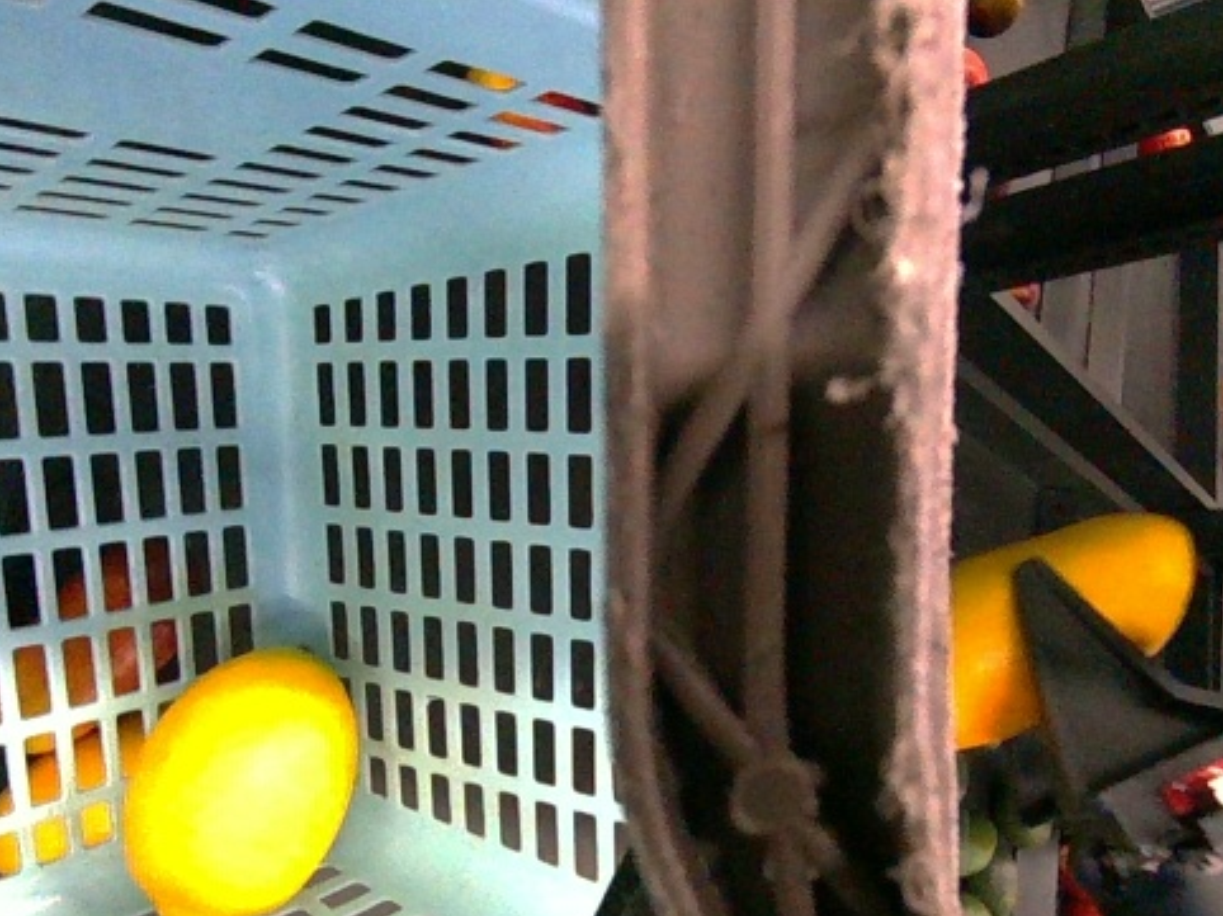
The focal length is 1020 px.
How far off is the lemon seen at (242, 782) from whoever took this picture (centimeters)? 29.5 cm
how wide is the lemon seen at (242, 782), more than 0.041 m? yes
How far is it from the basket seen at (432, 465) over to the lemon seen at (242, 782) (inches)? 4.3 in
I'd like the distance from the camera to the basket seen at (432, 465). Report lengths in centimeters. 30.1 cm
